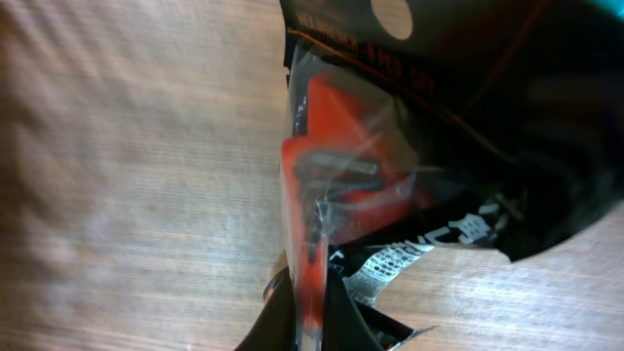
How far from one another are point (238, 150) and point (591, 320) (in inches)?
7.40

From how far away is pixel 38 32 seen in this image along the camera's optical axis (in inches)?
4.40

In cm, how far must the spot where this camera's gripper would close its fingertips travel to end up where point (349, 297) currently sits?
2.3

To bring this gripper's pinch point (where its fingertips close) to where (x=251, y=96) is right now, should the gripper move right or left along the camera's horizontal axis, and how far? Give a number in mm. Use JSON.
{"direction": "left", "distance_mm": 22}

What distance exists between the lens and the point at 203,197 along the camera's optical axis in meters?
0.13

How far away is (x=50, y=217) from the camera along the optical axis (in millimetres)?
139

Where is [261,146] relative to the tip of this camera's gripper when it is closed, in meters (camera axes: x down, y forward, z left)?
(-0.045, 0.030, 0.019)

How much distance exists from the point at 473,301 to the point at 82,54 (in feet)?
0.65

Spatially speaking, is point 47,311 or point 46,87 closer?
point 46,87

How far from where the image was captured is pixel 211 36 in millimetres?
111

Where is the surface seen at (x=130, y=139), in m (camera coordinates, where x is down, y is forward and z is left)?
(-0.014, 0.125, 0.073)

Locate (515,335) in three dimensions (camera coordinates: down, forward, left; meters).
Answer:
(0.081, 0.159, -0.103)

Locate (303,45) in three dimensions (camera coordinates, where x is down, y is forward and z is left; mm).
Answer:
(-44, 107, 3)

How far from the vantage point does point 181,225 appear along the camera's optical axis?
0.14 metres

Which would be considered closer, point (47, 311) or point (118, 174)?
point (118, 174)

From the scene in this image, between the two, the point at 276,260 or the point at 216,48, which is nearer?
the point at 216,48

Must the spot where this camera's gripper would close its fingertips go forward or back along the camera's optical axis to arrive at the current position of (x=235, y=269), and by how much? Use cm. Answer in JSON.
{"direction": "forward", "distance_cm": 5.1}

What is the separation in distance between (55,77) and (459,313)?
202mm

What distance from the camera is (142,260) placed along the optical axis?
14.6 centimetres

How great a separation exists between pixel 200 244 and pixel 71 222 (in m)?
0.06

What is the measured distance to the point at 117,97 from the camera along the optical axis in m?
0.12

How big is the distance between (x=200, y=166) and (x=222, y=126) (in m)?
0.02

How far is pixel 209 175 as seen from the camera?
13.0 cm

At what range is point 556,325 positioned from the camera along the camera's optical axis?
15.6 centimetres
